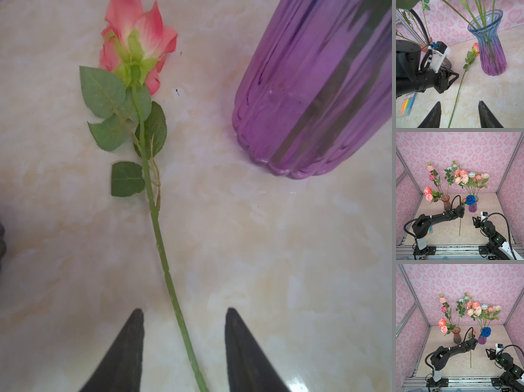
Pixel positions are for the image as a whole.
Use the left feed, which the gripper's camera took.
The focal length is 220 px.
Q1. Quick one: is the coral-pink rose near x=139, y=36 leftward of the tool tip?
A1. Yes.

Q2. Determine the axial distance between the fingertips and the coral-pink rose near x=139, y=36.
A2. Estimated 17.6 cm.

